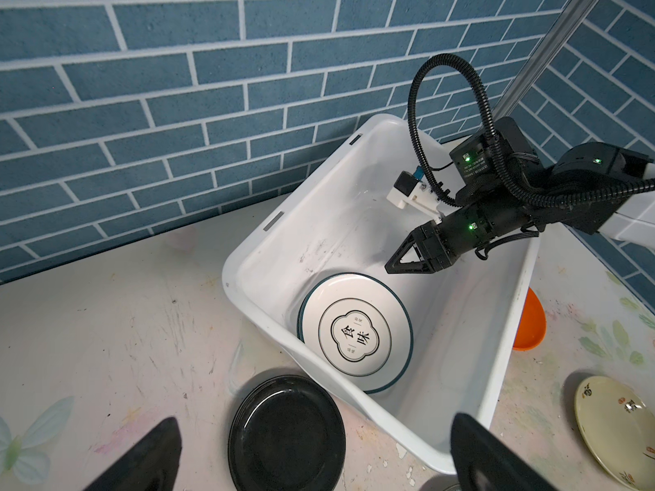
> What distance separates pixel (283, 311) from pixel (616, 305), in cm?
Best guess: 68.0 cm.
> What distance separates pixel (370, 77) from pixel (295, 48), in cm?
Best guess: 15.4 cm.
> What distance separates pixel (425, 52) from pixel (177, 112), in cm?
Best guess: 41.7 cm.
